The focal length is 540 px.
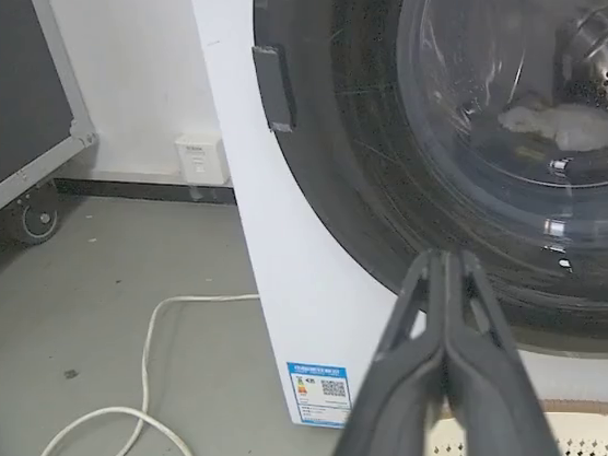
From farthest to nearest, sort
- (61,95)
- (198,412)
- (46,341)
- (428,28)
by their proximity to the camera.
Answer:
(61,95) → (46,341) → (198,412) → (428,28)

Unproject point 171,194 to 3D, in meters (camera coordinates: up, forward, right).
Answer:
(0.074, 1.304, -0.285)

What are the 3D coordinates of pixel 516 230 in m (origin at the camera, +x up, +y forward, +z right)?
(-0.002, 0.443, 0.182)

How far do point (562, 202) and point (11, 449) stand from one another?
761 mm

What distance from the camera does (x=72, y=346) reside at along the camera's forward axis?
95.4 centimetres

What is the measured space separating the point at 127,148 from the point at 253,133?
0.867 metres

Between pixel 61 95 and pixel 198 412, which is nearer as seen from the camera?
pixel 198 412

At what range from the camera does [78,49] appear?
3.822 feet

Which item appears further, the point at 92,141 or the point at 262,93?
the point at 92,141

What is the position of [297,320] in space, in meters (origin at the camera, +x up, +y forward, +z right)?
(-0.098, 0.582, -0.006)

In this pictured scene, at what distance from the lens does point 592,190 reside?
0.420m

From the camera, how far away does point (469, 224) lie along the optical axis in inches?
17.45

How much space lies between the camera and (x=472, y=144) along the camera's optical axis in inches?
17.41

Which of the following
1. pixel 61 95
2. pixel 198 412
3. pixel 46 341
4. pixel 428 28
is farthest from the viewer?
pixel 61 95

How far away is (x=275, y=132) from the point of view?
0.434 meters

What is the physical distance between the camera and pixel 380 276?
1.541 ft

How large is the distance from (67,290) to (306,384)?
0.619m

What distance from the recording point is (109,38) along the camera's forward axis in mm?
1131

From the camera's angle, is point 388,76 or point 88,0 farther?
point 88,0

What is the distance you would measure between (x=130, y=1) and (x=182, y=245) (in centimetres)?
45.8

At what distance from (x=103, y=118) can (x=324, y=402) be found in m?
0.850

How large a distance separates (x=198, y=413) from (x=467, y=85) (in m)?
0.578

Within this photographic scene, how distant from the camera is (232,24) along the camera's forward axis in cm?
42.4
